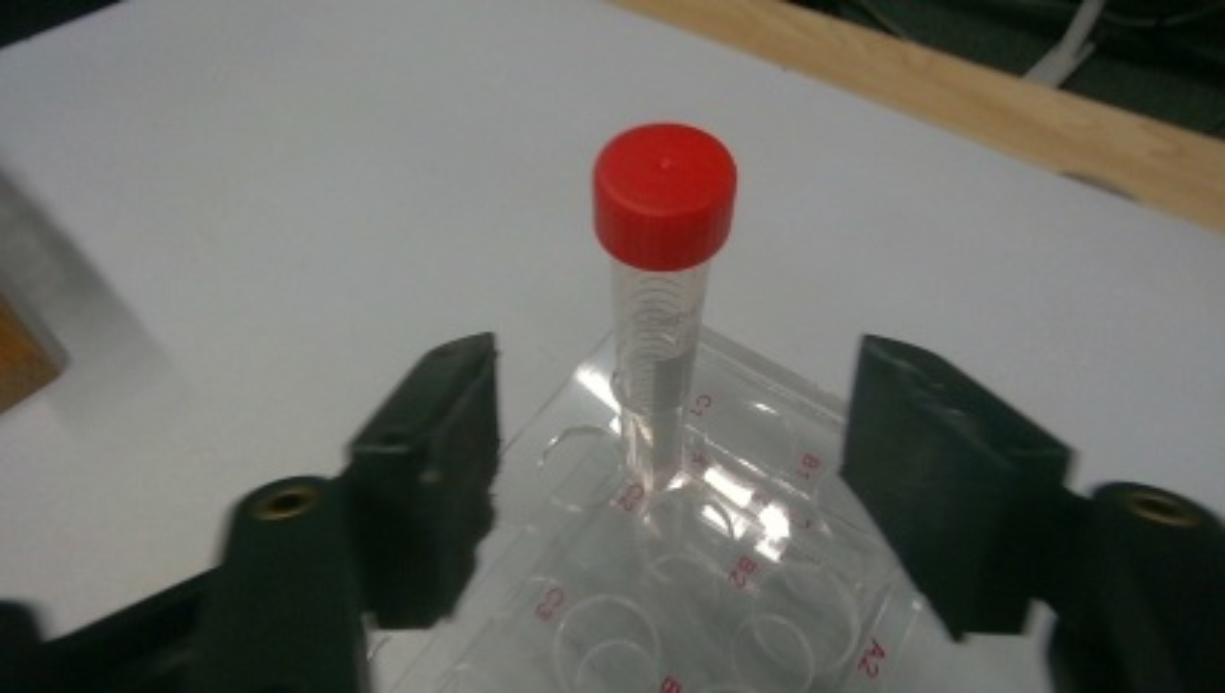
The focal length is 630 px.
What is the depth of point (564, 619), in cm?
17.3
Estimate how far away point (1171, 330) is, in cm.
21.9
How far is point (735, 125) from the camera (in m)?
0.302
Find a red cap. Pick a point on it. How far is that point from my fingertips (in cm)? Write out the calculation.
Where the fingertips would meet: pixel (661, 382), depth ≈ 11.2 cm
Red cap: pixel (665, 166), depth ≈ 8.9 cm
Ahead = object depth - fingertip depth = 8.9 - 11.2 = -2.3 cm
Right of the fingertips ≈ -0.1 cm
Down from the fingertips ≈ -3.2 cm
Straight-line distance = √(ahead² + right² + down²) = √((-2.3)² + (-0.1)² + (-3.2)²) = 3.9 cm
